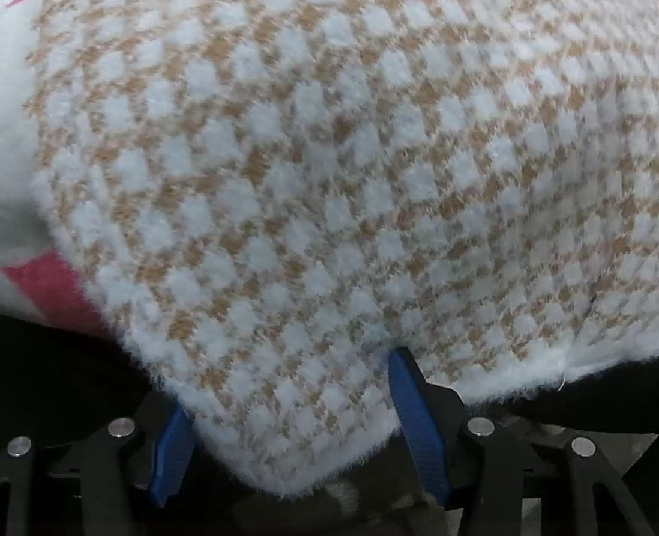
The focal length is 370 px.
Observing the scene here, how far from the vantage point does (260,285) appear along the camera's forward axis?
0.090 metres

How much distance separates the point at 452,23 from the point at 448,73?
0.054ft

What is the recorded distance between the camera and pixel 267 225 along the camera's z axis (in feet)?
0.284

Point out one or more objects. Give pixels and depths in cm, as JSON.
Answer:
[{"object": "beige-and-white houndstooth coat", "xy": [362, 124], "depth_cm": 8.4}]

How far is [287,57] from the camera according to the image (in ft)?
0.250

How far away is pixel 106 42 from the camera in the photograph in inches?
2.68

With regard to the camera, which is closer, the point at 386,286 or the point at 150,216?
the point at 150,216

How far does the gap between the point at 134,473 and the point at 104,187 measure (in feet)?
0.215

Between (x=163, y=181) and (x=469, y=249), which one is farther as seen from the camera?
(x=469, y=249)

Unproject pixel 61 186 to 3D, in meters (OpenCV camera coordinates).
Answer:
(-0.067, -0.021, 0.073)

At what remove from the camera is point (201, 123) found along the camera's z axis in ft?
0.251

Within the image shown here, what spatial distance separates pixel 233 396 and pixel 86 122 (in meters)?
0.081

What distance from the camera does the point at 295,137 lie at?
8.2 centimetres

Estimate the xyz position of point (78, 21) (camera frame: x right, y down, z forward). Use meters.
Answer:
(-0.067, -0.068, 0.066)

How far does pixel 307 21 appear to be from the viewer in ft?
0.246

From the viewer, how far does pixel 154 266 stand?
0.081m
